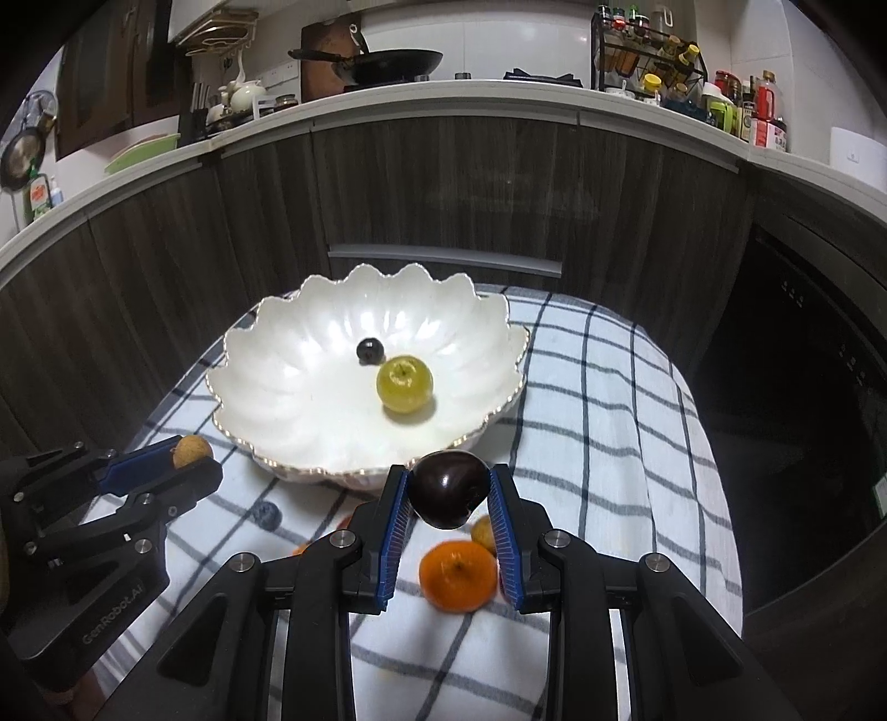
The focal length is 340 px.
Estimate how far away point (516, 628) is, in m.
0.17
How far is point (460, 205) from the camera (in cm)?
66.7
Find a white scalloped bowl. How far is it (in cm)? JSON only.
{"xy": [294, 391], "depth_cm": 31.9}
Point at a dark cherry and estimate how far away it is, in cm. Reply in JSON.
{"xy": [448, 484], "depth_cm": 10.7}
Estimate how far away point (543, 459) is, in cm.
26.5
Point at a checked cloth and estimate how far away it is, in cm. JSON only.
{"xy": [605, 441], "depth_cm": 27.2}
